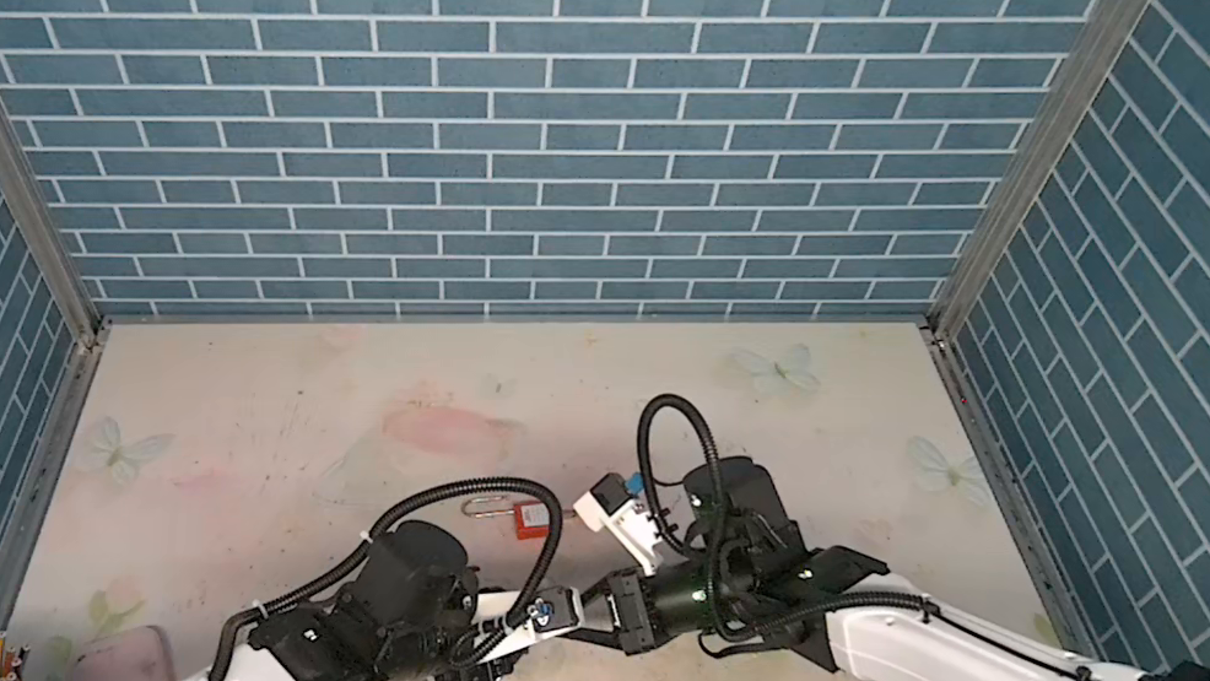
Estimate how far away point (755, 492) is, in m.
0.678
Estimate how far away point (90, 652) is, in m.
0.904
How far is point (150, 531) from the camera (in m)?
1.039
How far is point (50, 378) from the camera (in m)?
1.197
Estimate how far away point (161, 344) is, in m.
1.226
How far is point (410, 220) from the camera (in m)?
1.150
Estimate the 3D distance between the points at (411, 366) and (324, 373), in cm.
11.5
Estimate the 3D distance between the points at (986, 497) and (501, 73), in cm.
74.8
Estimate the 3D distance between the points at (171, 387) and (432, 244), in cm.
38.5
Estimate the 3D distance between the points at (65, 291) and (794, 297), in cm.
99.0
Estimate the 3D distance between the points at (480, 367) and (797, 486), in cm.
42.5
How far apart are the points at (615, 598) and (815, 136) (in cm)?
62.5
